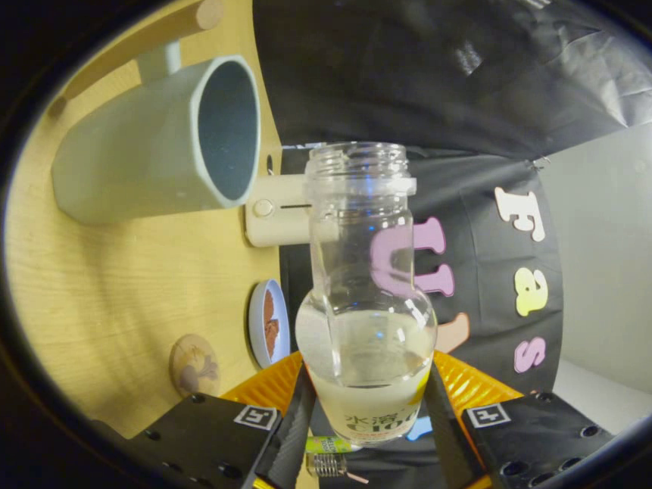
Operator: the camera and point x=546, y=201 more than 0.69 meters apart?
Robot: yep
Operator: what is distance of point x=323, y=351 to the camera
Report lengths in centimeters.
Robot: approx. 9 centimeters
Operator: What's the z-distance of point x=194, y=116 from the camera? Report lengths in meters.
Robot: approx. 0.06 meters
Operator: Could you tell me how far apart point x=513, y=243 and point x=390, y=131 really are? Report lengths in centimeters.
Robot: approx. 90 centimeters
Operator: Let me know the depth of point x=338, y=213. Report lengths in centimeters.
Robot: approx. 9 centimeters
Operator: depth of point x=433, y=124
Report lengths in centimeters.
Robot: approx. 96 centimeters
